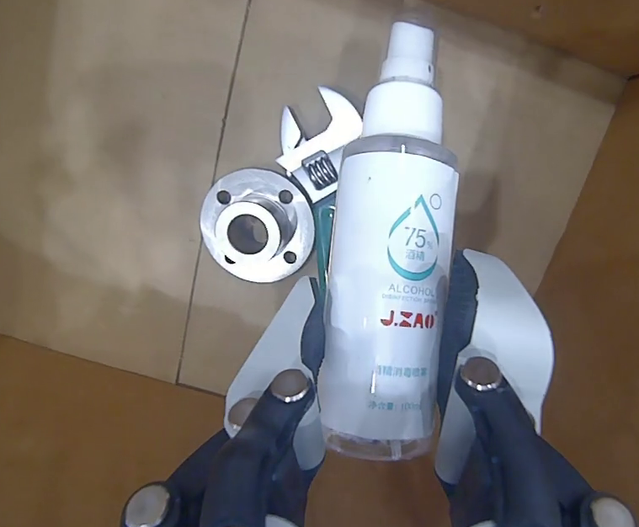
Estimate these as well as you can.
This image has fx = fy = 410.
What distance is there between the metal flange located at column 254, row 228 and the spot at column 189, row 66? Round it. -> Looks like 8 centimetres.
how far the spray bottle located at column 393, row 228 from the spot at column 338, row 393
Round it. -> Roughly 5 centimetres.
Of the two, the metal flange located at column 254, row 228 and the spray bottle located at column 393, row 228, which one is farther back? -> It's the metal flange.
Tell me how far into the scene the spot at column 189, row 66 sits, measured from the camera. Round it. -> 20 centimetres from the camera.
